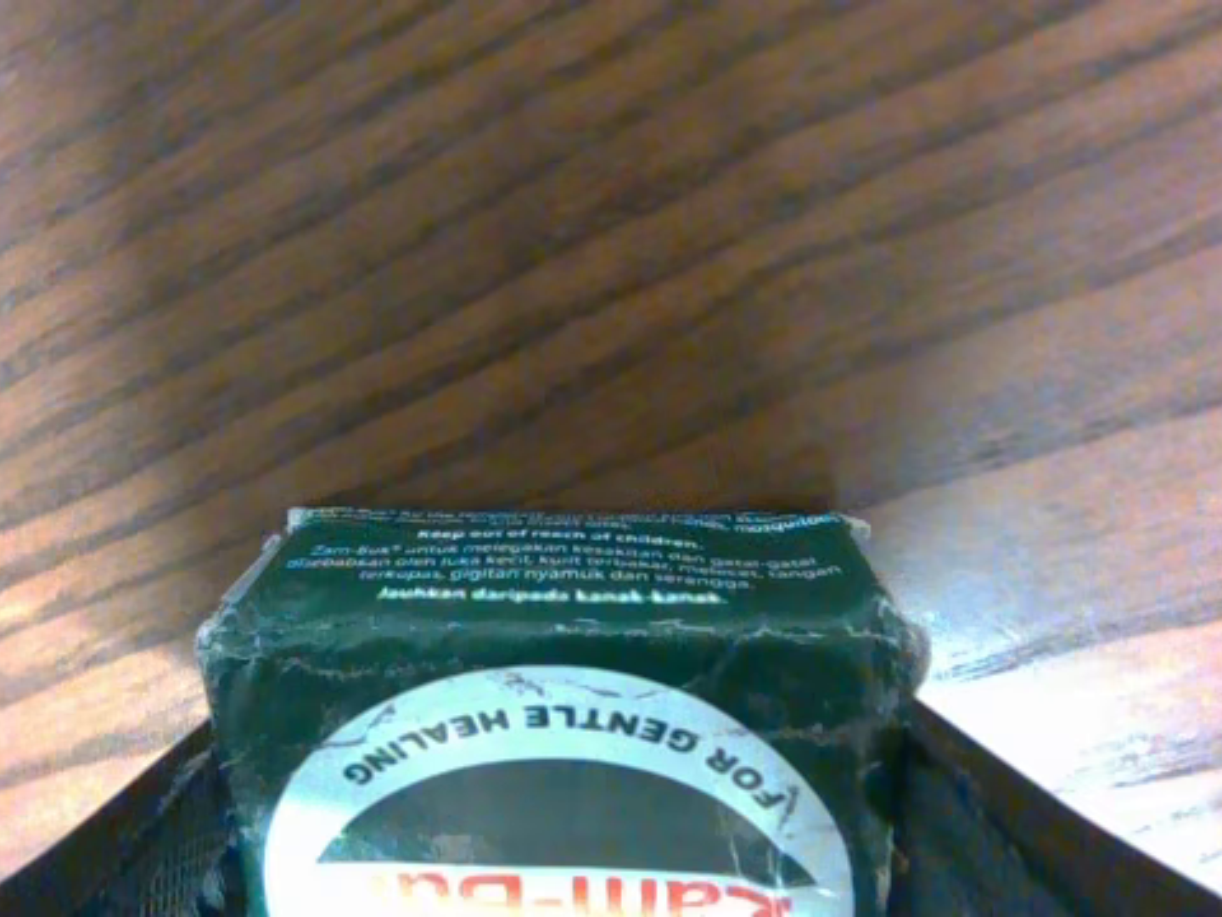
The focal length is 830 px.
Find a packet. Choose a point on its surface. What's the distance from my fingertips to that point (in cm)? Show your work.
Where the fingertips would meet: at (535, 758), depth ≈ 9.5 cm
Packet: at (558, 711), depth ≈ 6.7 cm
Ahead = object depth - fingertip depth = 6.7 - 9.5 = -2.8 cm
Right of the fingertips ≈ 0.2 cm
Down from the fingertips ≈ -1.4 cm
Distance = sqrt(ahead^2 + right^2 + down^2) = sqrt((-2.8)^2 + 0.2^2 + (-1.4)^2) = 3.1 cm
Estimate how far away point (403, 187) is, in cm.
8.1
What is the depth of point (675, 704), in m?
0.067
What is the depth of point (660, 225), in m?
0.080
